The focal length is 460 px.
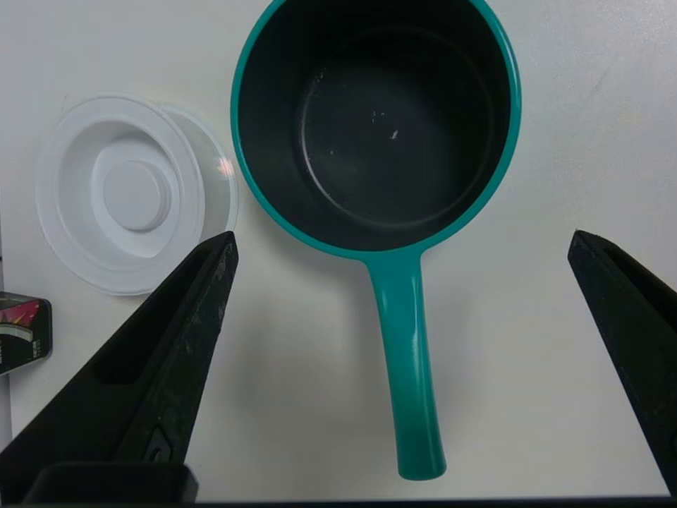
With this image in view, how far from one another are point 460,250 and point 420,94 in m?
0.082

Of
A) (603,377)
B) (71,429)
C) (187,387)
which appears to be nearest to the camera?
(71,429)

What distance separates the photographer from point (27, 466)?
63 mm

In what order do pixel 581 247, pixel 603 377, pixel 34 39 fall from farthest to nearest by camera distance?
pixel 34 39
pixel 603 377
pixel 581 247

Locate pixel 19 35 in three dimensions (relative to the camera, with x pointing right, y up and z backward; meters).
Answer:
(-0.194, 0.133, -0.290)

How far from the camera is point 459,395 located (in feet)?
0.807

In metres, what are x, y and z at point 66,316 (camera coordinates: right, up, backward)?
(-0.184, -0.042, -0.320)

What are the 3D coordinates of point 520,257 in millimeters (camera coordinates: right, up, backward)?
(93, -2, -225)

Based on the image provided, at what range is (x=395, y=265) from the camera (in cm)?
18.0

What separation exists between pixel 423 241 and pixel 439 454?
3.25 inches

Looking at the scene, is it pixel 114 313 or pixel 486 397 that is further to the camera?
pixel 114 313

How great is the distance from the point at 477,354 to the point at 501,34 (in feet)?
0.515

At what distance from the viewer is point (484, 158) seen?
0.703 ft

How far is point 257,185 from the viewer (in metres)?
0.191

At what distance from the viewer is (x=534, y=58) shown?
20.9 centimetres

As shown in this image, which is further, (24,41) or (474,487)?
(24,41)

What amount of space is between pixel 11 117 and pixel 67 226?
0.330 feet

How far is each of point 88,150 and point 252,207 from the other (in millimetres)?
92

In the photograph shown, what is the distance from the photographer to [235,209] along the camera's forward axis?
0.267 metres

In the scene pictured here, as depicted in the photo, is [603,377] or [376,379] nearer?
[603,377]

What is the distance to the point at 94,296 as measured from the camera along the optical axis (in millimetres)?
312

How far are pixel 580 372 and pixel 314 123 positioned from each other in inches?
7.47

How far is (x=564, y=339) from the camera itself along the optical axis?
0.736 feet
